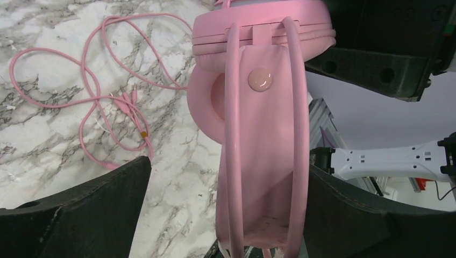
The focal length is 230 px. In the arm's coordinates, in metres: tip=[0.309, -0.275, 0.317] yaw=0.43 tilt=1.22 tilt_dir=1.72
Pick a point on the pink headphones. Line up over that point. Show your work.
Pink headphones: pixel (257, 38)
Where the gripper would land: (218, 161)
Offset right in the picture ~ -0.004 m
Offset up in the picture ~ 0.063 m
Picture right, in the arm's axes = (cos(yaw), sin(yaw)) = (cos(0.43), sin(0.43)) = (0.909, 0.417)
Picture up, in the arm's axes = (-sin(yaw), cos(yaw)) = (-0.417, 0.909)
Move = offset right * picture right + offset up * picture up = -0.004 * (0.909, 0.417) + 0.063 * (-0.417, 0.909) = (-0.030, 0.056) m
Goal = tip + move = (0.309, -0.275) + (-0.030, 0.056) = (0.279, -0.219) m
Distance to move = sqrt((-0.030)**2 + 0.056**2) = 0.064 m
Lined up already (within 0.02 m)? 0.064 >= 0.02, so no
